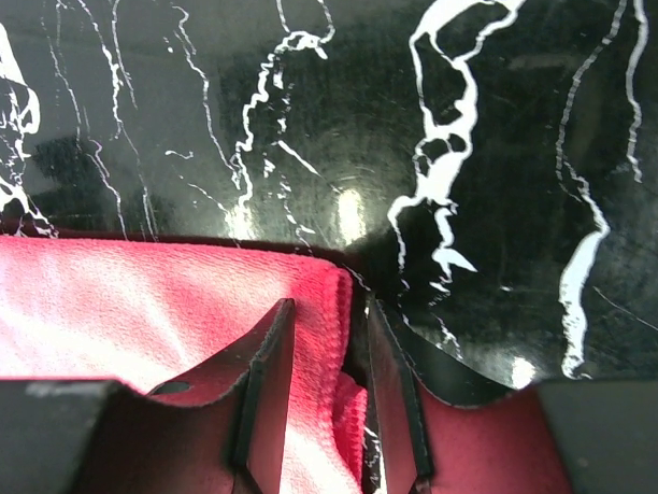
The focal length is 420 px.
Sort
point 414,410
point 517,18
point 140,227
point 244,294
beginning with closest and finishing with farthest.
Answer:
point 414,410 < point 517,18 < point 244,294 < point 140,227

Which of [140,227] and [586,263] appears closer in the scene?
[586,263]

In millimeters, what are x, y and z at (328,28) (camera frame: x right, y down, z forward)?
(0, -67, 130)

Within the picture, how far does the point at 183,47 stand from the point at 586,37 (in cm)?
12.8

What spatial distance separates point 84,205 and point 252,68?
111 millimetres

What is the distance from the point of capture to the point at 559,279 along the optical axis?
12.4 centimetres

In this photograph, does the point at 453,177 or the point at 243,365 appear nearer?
the point at 243,365

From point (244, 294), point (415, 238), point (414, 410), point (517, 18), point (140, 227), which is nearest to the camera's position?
point (414, 410)

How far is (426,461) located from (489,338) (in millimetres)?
88

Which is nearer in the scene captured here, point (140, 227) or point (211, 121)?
point (211, 121)

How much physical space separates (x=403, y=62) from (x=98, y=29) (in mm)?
122

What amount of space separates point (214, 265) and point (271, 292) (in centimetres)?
2.7

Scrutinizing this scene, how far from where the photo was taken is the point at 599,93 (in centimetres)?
10.8

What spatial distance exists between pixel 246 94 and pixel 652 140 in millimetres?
122

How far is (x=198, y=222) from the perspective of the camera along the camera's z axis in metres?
0.173

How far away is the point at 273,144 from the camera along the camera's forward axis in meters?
0.149

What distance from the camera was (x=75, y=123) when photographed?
7.23 inches

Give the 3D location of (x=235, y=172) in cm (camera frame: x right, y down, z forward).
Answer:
(-3.5, -2.8, 15.9)

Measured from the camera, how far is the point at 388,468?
0.329ft

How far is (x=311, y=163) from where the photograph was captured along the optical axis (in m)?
0.145

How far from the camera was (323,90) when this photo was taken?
0.448ft

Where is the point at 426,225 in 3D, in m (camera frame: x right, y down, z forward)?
(0.031, -0.007, 0.136)

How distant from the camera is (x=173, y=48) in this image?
0.504 feet
